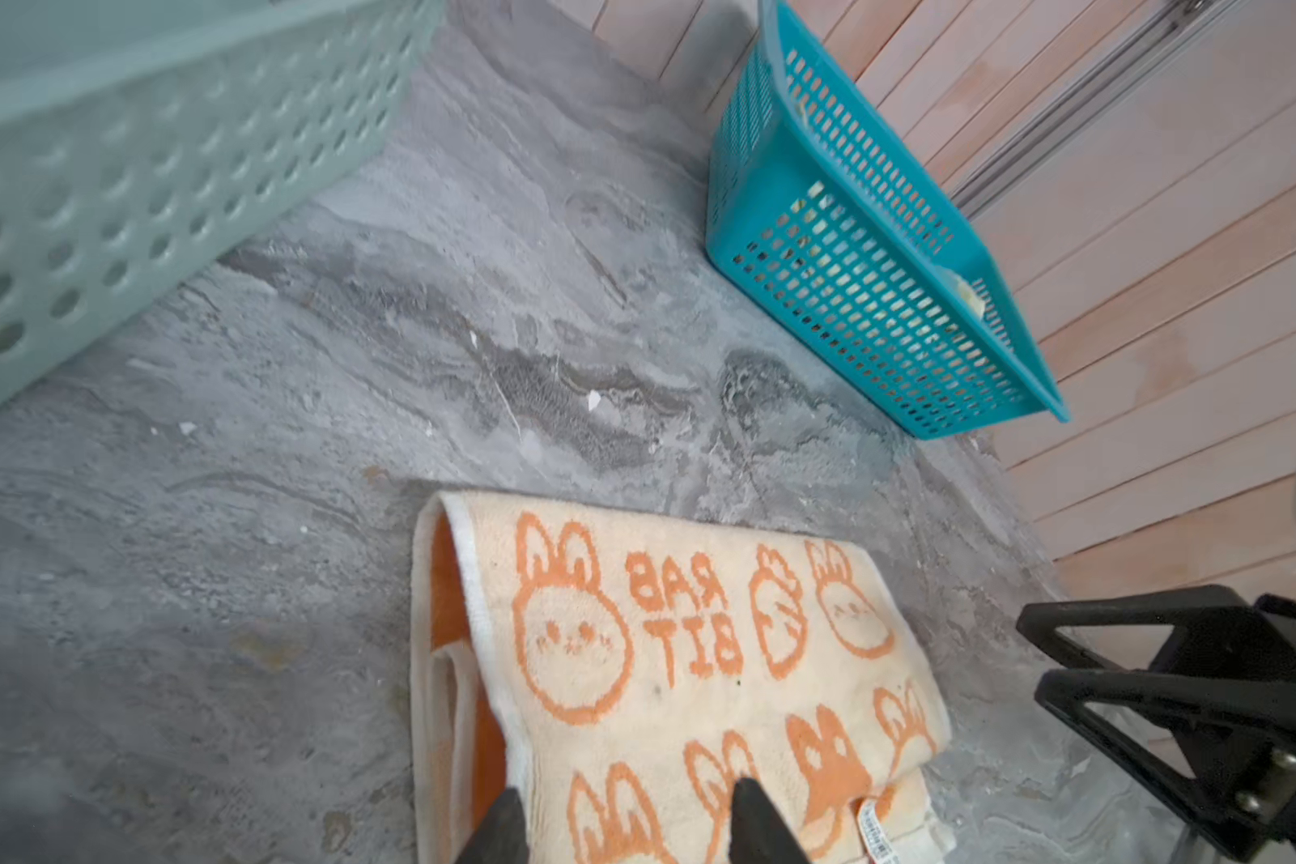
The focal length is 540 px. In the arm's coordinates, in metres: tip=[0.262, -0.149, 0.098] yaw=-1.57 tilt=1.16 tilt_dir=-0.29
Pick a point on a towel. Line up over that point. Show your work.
Towel: pixel (640, 659)
Spot straight below the gripper: (449, 852)
Offset right in the image ≈ 0.051 m
Offset up in the image ≈ 0.054 m
Image right, in the arm's axes = (cos(yaw), sin(yaw)) = (cos(-1.57), sin(-1.57)) = (0.001, -1.000)
Image up, in the arm's axes = (-sin(yaw), cos(yaw)) = (1.000, 0.001)
Move = offset right × image right + offset up × image up = 0.051 × (0.001, -1.000) + 0.054 × (1.000, 0.001) = (0.054, -0.051) m
Goal = tip + move = (0.262, -0.149) + (0.054, -0.051) = (0.316, -0.200) m
Length of the move = √(0.054² + (-0.051)²) = 0.074 m
Already lined up (within 0.02 m)? 0.074 ≥ 0.02, so no
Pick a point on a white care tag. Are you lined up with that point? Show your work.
White care tag: pixel (883, 858)
Spot straight below the gripper: (449, 852)
Offset right in the image ≈ 0.195 m
Offset up in the image ≈ 0.003 m
Image right, in the arm's axes = (cos(yaw), sin(yaw)) = (cos(-1.57), sin(-1.57)) = (0.001, -1.000)
Image up, in the arm's axes = (-sin(yaw), cos(yaw)) = (1.000, 0.001)
Move = offset right × image right + offset up × image up = 0.195 × (0.001, -1.000) + 0.003 × (1.000, 0.001) = (0.003, -0.195) m
Goal = tip + move = (0.262, -0.149) + (0.003, -0.195) = (0.265, -0.344) m
Length of the move = √(0.003² + (-0.195)²) = 0.195 m
Lined up (within 0.02 m)? 0.195 ≥ 0.02, so no
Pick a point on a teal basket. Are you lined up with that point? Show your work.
Teal basket: pixel (840, 234)
Spot straight below the gripper: (449, 852)
Offset right in the image ≈ 0.173 m
Offset up in the image ≈ 0.326 m
Image right, in the arm's axes = (cos(yaw), sin(yaw)) = (cos(-1.57), sin(-1.57)) = (0.001, -1.000)
Image up, in the arm's axes = (-sin(yaw), cos(yaw)) = (1.000, 0.001)
Move = offset right × image right + offset up × image up = 0.173 × (0.001, -1.000) + 0.326 × (1.000, 0.001) = (0.326, -0.173) m
Goal = tip + move = (0.262, -0.149) + (0.326, -0.173) = (0.588, -0.322) m
Length of the move = √(0.326² + (-0.173)²) = 0.369 m
Lined up (within 0.02 m)? 0.369 ≥ 0.02, so no
